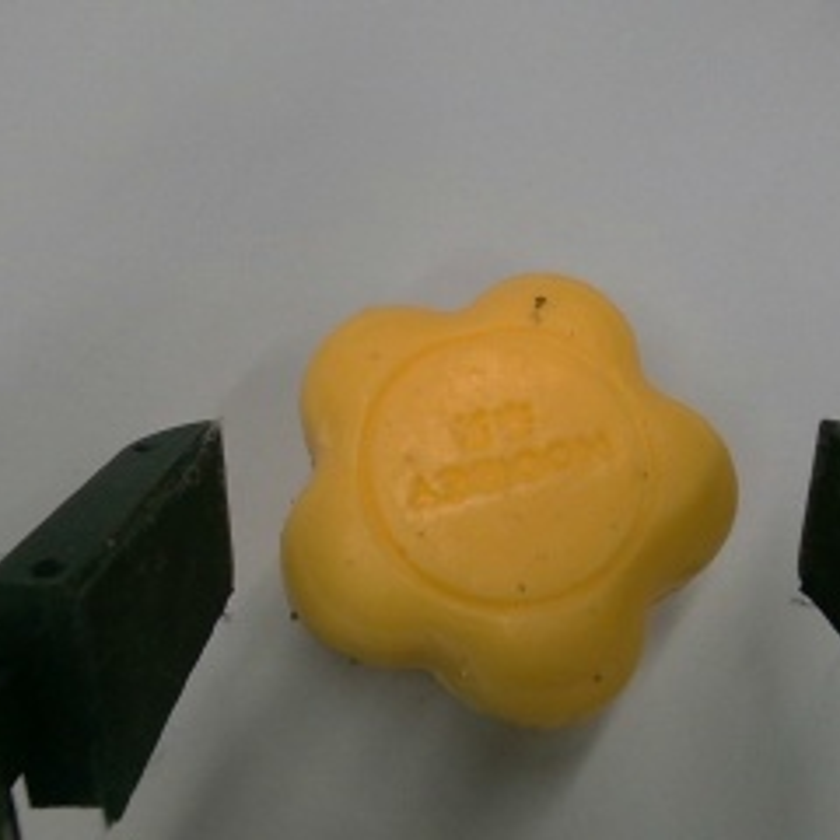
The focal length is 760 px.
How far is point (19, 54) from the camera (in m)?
0.166
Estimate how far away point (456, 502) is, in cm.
9.7
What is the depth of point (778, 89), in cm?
16.5
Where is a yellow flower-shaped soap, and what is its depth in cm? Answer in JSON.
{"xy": [509, 519], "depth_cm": 9.6}
